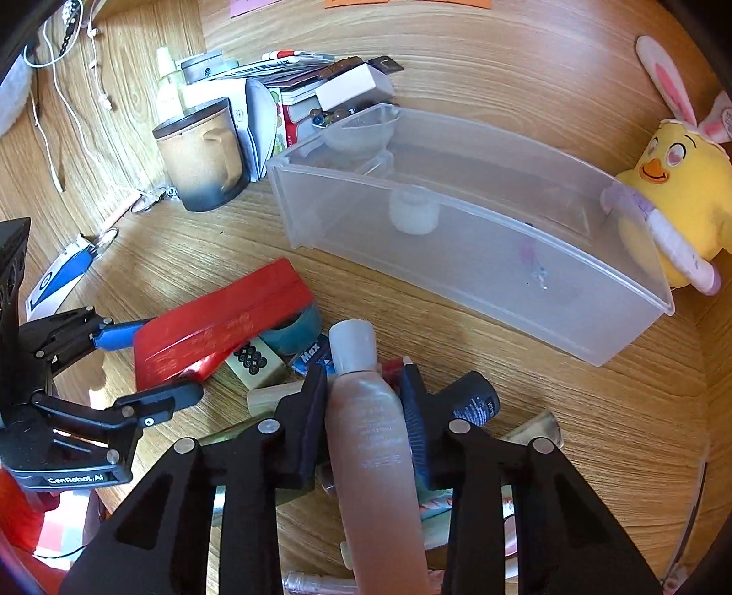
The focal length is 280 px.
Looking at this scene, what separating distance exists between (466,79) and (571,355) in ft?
1.019

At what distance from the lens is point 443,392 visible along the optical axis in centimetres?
11.8

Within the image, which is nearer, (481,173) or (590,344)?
(590,344)

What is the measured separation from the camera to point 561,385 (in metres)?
0.134

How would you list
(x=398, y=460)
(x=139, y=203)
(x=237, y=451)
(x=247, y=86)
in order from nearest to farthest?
(x=237, y=451) < (x=398, y=460) < (x=247, y=86) < (x=139, y=203)

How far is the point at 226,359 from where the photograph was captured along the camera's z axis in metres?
0.137

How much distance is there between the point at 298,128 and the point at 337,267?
0.666 feet

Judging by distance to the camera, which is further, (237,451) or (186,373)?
(186,373)

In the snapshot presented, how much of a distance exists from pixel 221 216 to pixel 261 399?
0.724 ft

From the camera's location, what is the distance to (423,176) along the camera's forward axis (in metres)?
0.273

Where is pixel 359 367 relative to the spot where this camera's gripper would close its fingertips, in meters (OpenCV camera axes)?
(-0.002, -0.011, -0.017)

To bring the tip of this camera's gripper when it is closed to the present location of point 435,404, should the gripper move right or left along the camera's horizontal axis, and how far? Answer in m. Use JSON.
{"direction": "right", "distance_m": 0.024}

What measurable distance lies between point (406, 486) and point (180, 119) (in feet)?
1.066

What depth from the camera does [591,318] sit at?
0.117 metres

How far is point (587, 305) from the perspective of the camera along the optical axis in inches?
4.45

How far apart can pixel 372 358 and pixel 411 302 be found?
0.073m

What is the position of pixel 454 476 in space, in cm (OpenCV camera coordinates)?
(2.5, 4.7, 6.3)

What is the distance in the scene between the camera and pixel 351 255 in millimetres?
197

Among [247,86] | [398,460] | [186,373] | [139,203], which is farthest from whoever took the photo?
[139,203]

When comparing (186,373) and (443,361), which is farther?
(443,361)

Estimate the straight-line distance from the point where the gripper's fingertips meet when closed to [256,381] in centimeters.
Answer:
5.5

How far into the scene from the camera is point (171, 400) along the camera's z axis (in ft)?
0.388

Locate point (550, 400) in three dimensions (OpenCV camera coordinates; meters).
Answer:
(0.110, 0.056, 0.130)

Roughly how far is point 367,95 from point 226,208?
0.203 m

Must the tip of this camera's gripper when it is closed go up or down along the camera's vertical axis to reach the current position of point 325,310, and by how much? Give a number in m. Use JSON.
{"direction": "up", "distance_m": 0.032}

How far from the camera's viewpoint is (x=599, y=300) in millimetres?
106

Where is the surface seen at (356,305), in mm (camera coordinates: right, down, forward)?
(-3, 1, 181)
